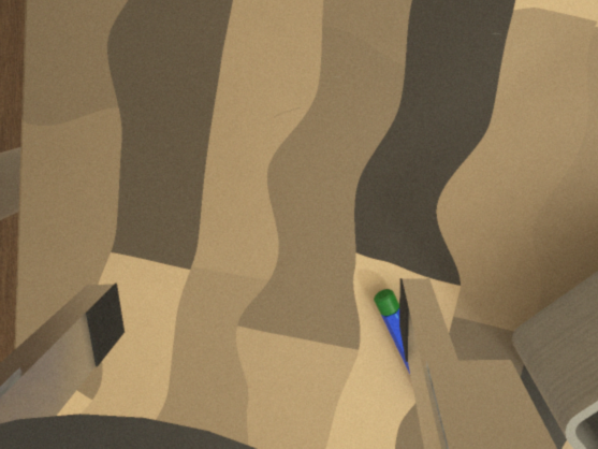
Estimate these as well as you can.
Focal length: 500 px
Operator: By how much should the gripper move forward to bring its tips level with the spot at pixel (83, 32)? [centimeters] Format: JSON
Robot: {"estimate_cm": 8.4}
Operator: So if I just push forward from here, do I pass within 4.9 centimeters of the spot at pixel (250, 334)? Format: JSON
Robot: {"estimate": false}
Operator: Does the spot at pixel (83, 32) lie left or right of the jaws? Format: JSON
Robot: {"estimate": "left"}
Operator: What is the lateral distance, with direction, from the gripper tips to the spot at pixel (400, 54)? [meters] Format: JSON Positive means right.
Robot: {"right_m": 0.050}
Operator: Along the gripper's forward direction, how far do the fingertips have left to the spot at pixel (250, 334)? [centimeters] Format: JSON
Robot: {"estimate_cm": 8.3}
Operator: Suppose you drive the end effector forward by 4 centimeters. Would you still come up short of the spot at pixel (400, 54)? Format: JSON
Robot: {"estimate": true}
